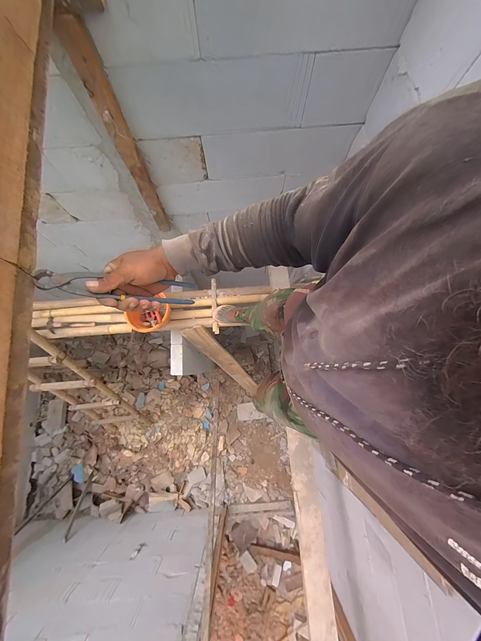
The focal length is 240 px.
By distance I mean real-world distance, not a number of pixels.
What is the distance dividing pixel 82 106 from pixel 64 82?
60 mm

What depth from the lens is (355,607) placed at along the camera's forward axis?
1.33 metres

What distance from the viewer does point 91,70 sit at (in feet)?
2.03

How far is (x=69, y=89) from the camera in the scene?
0.69m

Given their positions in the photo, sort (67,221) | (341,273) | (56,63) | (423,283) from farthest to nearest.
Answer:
(67,221) > (56,63) > (341,273) > (423,283)

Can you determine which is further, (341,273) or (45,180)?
(45,180)

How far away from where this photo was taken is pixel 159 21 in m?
0.58

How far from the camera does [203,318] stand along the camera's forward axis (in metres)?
1.50

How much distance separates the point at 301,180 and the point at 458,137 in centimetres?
111.7

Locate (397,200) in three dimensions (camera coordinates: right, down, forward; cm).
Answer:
(11.6, -8.8, 17.3)

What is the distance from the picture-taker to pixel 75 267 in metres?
1.62

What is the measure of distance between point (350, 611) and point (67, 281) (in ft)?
7.38

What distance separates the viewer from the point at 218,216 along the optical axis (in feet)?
4.27

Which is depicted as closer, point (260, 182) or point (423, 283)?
point (423, 283)

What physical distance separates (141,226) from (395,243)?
4.620 feet

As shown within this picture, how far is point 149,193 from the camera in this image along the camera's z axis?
1025 mm

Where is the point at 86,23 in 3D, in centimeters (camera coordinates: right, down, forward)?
(-36.5, -70.6, 55.9)

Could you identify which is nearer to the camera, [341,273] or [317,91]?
[341,273]

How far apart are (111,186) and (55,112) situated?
0.29 meters

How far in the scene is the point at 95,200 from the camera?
1115 millimetres

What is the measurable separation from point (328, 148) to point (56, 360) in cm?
197.8

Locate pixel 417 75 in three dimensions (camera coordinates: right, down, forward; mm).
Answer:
(433, -600, 576)

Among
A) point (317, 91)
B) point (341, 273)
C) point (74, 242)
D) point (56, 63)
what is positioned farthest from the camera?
point (74, 242)
